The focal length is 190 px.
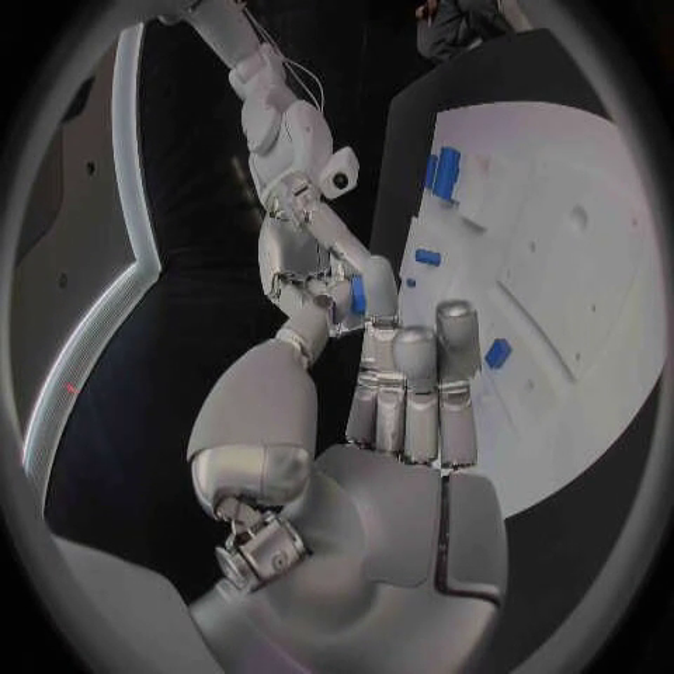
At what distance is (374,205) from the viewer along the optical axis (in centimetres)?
68.5

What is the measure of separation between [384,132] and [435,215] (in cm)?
45.1

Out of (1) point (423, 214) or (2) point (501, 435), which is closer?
(2) point (501, 435)

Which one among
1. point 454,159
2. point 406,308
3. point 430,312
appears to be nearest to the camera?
point 454,159

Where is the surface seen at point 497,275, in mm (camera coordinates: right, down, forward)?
(167, -51, 156)

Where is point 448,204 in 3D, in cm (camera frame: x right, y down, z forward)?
(16.5, -16.1, 23.5)

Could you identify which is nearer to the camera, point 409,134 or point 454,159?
point 454,159

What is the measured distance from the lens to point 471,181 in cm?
16.7

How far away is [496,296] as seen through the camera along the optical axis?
0.160 metres

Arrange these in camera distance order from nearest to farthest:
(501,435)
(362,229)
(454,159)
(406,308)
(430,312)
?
(501,435) → (454,159) → (430,312) → (406,308) → (362,229)

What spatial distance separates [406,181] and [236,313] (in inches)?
34.76

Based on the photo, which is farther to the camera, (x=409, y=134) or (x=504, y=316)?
(x=409, y=134)

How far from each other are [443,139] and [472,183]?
0.121m

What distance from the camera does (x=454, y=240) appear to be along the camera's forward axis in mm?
227

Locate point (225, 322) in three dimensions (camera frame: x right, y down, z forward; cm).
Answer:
(-59.6, -6.1, 88.9)

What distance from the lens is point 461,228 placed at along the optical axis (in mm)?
212

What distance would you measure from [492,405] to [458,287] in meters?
0.129

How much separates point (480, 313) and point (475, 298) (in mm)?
18

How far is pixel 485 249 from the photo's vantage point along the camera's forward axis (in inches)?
6.83

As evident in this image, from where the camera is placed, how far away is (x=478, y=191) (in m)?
0.159

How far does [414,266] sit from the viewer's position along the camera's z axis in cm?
33.5

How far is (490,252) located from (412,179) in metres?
0.287

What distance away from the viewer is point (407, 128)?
34.5cm
